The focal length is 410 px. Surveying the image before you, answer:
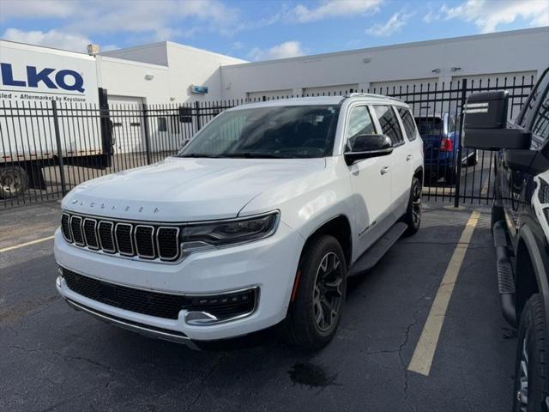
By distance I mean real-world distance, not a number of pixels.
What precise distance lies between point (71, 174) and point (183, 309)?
13649 millimetres

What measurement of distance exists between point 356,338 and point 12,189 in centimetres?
1004

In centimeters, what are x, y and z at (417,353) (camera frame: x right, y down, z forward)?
(107, 111, 308)

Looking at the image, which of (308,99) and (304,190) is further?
(308,99)

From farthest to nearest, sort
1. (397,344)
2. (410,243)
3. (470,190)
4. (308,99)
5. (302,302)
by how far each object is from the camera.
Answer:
(470,190) > (410,243) > (308,99) > (397,344) > (302,302)

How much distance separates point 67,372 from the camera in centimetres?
297

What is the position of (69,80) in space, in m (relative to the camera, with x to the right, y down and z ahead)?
(-5.36, -3.28, 10.68)

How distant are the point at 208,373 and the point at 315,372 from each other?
75 cm

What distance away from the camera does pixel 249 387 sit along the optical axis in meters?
2.73

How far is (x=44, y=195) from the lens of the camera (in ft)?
34.4

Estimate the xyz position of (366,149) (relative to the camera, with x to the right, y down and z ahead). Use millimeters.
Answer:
(771, -470, 3424)

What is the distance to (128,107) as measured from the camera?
766 inches

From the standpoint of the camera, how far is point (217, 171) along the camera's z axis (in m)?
3.17

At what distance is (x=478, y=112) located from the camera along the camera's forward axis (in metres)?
2.39

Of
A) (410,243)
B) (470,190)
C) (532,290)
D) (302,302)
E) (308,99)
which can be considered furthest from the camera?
(470,190)

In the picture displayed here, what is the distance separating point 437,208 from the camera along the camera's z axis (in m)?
8.10

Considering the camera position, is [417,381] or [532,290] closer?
[532,290]

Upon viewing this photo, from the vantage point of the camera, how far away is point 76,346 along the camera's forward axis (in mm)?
3322

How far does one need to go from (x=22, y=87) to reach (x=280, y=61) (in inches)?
691

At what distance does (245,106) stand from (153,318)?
2.79 meters

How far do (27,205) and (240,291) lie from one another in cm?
896

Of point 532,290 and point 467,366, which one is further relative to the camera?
point 467,366

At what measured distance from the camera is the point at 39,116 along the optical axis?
9320 mm
